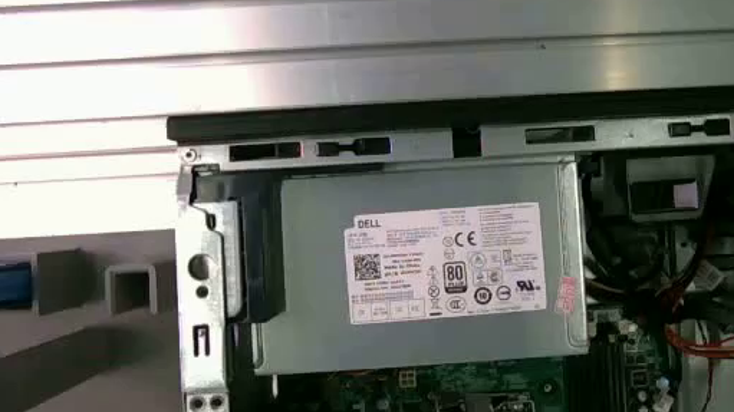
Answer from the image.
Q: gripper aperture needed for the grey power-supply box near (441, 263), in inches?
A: Around 3.1 inches across.
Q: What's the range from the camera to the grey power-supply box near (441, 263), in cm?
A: About 22.2 centimetres.
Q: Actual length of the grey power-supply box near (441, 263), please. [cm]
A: I make the grey power-supply box near (441, 263) about 11.6 centimetres.
